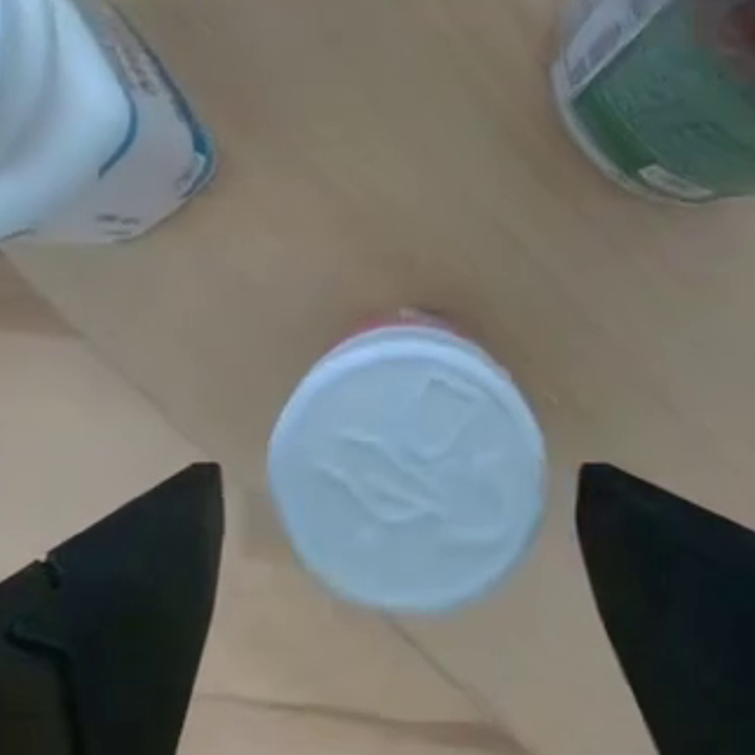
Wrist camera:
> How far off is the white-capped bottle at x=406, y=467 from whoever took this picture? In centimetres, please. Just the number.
10.5
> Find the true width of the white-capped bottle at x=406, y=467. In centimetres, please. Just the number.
3.8
